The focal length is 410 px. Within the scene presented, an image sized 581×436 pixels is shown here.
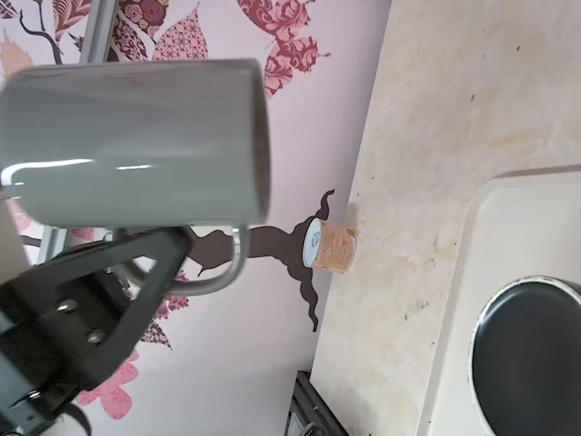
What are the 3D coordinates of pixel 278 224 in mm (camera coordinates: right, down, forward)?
(-19, 12, 763)

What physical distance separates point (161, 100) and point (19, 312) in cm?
12.4

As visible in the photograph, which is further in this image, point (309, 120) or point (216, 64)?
point (309, 120)

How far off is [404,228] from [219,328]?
39.6 cm

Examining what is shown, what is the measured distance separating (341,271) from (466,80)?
1.053ft

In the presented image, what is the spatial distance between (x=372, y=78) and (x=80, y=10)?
1.630 feet

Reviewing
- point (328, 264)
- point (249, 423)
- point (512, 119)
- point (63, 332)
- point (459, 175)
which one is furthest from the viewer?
point (249, 423)

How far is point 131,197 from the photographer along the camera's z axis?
0.661 ft

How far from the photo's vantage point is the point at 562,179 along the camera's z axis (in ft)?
0.934

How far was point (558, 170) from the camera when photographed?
29.8 cm

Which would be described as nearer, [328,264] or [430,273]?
[430,273]

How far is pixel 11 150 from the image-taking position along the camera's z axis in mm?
196

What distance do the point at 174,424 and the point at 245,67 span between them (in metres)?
0.687

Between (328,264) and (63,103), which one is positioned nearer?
(63,103)

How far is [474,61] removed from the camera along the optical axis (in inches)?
17.35

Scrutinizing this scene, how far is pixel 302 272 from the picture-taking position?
773mm

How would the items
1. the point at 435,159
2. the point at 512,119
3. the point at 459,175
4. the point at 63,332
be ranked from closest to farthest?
the point at 63,332 < the point at 512,119 < the point at 459,175 < the point at 435,159

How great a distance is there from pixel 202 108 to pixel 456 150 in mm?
330

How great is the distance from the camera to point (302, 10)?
767mm

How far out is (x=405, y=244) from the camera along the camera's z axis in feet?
1.620

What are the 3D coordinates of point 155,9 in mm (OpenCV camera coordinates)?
(-215, -315, 710)

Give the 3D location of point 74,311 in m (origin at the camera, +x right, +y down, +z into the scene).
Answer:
(-0.114, 0.048, 0.229)

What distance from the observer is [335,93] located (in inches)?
30.74
